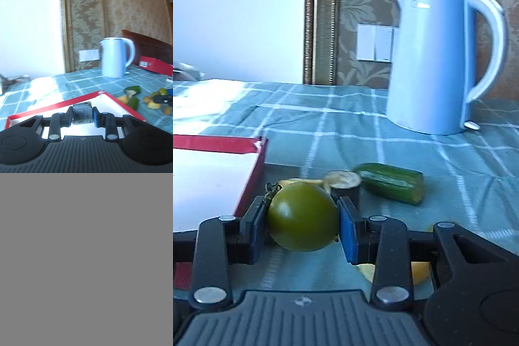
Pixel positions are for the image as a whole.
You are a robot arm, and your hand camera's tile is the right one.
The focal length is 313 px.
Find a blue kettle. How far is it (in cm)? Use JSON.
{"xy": [434, 64], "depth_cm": 44.2}
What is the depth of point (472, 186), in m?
0.313
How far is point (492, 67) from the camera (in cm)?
39.8
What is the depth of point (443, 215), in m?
0.276
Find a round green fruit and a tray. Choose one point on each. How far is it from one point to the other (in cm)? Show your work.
Round green fruit: pixel (302, 214), depth ≈ 11.9 cm
Tray: pixel (189, 141), depth ≈ 35.9 cm
Offset in the image plane ≈ 13.8 cm
Depth offset = 35.9 - 11.9 = 24.0 cm
Total distance = √(offset in the image plane² + depth offset²) = √(13.8² + 24.0²) = 27.7 cm
